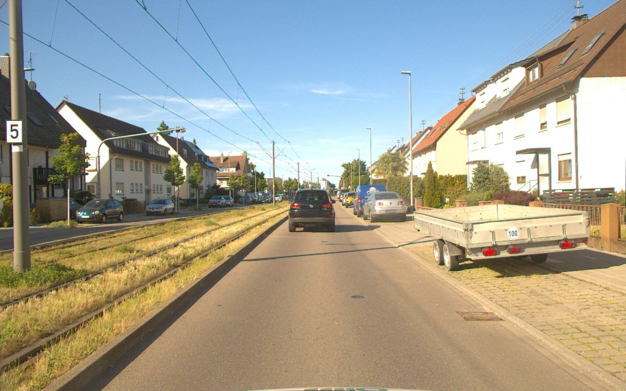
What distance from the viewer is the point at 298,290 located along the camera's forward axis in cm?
835

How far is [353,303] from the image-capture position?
7.43m

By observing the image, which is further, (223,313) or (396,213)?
(396,213)

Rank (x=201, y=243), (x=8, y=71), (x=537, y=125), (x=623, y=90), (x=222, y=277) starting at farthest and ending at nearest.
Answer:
1. (x=8, y=71)
2. (x=537, y=125)
3. (x=623, y=90)
4. (x=201, y=243)
5. (x=222, y=277)

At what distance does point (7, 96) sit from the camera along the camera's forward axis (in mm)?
43120

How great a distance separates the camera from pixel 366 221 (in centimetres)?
2737

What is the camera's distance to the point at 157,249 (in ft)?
49.0

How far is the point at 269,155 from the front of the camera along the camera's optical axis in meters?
59.5

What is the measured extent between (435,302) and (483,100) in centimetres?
3619

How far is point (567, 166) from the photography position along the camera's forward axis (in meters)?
26.1

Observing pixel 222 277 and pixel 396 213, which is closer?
pixel 222 277

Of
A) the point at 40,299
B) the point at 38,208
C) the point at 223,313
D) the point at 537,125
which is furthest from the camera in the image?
the point at 38,208

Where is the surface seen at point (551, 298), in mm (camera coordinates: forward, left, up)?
(7429, -3296, -1430)

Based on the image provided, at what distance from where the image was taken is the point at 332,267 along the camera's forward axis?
10.8 metres

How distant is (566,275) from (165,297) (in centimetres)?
664

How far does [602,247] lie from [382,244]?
19.1ft

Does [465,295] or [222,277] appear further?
[222,277]

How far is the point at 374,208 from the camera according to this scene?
84.6 ft

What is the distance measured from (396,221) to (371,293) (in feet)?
60.4

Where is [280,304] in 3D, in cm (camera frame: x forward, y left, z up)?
(731, 53, -148)

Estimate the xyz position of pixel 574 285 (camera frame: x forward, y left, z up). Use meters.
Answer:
(8.16, -3.97, -1.38)

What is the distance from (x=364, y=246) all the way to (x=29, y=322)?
10159 mm

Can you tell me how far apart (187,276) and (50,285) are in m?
2.32
